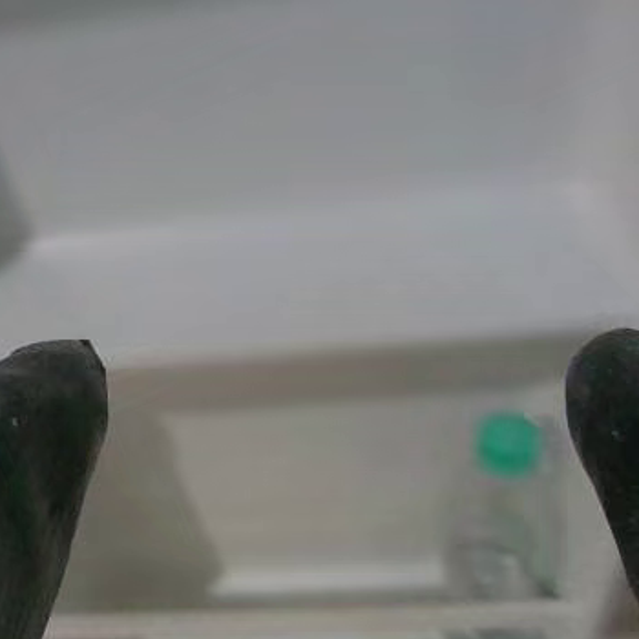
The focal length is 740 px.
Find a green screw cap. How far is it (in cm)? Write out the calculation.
Pixel: (506, 439)
Edges: (477, 444), (541, 444)
Size in pixels = 541 - 477 = 64 px
Actual size: about 2.8 cm
Distance = focal length * actual size / size in pixels = 740 * 2.8 / 64 = 32.4 cm
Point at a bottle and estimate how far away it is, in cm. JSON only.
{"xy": [502, 539], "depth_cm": 38.0}
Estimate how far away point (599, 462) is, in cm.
9.3
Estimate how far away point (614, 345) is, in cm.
9.8
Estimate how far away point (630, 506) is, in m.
0.086
